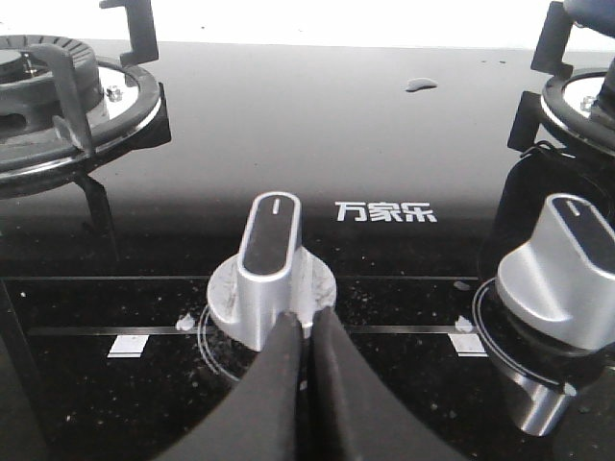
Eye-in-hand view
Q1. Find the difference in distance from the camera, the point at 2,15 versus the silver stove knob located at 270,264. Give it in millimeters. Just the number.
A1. 382

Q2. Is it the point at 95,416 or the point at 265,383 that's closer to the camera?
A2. point at 265,383

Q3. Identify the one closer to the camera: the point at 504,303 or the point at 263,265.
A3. point at 263,265

